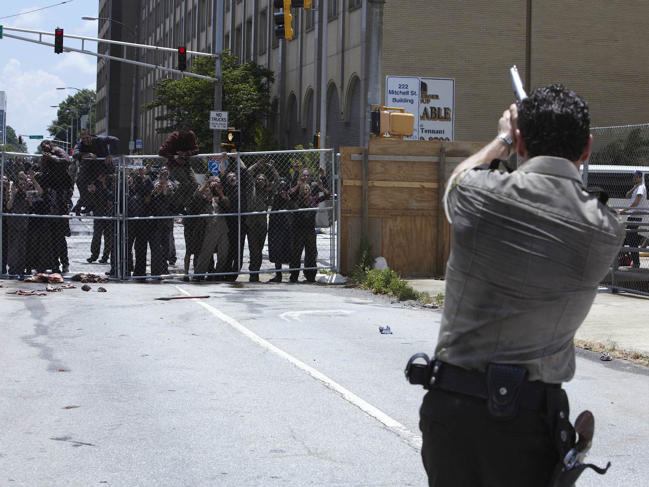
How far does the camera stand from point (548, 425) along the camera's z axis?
254cm

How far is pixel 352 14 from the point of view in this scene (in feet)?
113

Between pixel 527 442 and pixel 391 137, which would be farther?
pixel 391 137

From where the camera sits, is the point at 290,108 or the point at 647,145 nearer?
the point at 647,145

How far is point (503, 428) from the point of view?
253cm

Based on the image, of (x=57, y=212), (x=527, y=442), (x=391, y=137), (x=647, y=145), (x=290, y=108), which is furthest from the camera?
(x=290, y=108)

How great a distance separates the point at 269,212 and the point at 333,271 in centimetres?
169

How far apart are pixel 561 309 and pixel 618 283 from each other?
533 inches

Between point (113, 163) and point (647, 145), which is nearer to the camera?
point (113, 163)

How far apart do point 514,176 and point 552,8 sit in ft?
107

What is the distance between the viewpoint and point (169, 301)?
12.6m

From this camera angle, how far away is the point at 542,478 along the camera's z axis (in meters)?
2.56

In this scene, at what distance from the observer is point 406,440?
564 cm

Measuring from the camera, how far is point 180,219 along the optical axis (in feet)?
56.0

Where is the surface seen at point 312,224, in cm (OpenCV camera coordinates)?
(-21, -35, 1558)

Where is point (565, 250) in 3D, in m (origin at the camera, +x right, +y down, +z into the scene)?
(0.73, 0.02, 2.56)

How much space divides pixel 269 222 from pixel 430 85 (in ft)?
16.1

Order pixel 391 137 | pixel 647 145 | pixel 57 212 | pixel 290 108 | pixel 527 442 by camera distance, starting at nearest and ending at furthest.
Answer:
pixel 527 442 < pixel 57 212 < pixel 391 137 < pixel 647 145 < pixel 290 108

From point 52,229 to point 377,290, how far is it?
6.03 metres

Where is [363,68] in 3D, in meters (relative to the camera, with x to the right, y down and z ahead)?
(1.50, -6.78, 32.73)

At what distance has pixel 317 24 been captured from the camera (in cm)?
3851

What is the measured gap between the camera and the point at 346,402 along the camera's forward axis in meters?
6.67

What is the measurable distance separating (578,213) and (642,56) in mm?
34281
